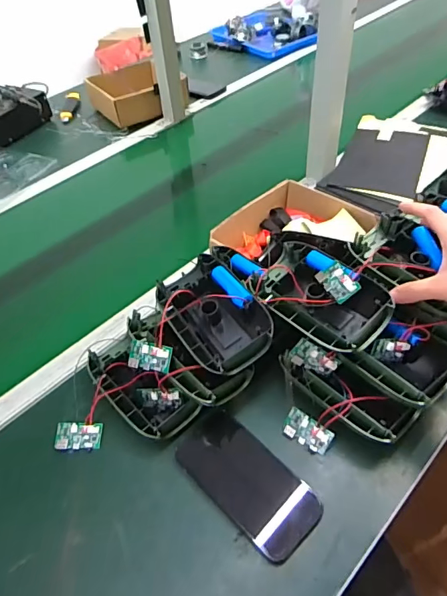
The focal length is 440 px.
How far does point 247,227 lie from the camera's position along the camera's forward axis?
749 millimetres

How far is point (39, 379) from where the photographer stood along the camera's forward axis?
1.926 feet

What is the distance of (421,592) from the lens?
103.0cm

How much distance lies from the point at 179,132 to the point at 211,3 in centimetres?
81.9

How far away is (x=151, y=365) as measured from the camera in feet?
1.654

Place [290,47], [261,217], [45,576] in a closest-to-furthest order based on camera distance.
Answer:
1. [45,576]
2. [261,217]
3. [290,47]

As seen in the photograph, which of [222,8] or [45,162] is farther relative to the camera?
[222,8]

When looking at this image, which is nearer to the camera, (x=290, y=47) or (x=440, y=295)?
(x=440, y=295)

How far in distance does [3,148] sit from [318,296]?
0.931 metres

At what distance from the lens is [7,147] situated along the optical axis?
3.528 feet

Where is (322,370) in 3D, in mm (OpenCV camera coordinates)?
(116, 85, 522)

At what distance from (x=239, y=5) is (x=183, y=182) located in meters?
0.878

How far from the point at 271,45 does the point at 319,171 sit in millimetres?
739

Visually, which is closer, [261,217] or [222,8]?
[261,217]

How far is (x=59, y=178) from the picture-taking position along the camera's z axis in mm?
984

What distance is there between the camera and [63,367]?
0.597m

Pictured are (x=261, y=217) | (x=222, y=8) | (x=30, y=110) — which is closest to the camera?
(x=261, y=217)

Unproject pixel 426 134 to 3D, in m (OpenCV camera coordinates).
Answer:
(0.424, -0.343, 0.930)

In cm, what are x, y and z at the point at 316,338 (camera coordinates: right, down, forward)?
(10.2, 4.4, 48.6)

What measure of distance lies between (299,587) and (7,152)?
3.498 feet

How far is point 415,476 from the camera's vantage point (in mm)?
484

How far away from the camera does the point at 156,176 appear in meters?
1.182

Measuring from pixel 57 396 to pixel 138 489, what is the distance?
0.165 meters
